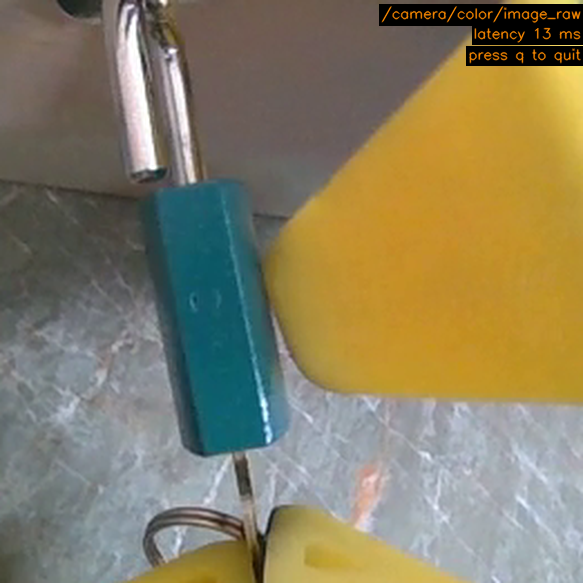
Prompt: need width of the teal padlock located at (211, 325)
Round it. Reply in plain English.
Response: Close to 0.01 m.

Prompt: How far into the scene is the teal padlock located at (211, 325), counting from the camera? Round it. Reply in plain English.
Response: It's 0.08 m away.

